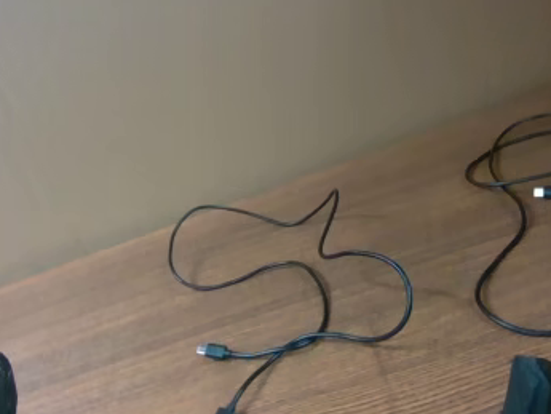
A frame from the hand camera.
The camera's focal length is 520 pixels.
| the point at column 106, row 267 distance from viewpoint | 594 mm. |
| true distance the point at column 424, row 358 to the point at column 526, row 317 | 70 mm. |
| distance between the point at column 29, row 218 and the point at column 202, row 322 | 315 mm. |
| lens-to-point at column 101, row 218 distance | 640 mm. |
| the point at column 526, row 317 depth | 331 mm. |
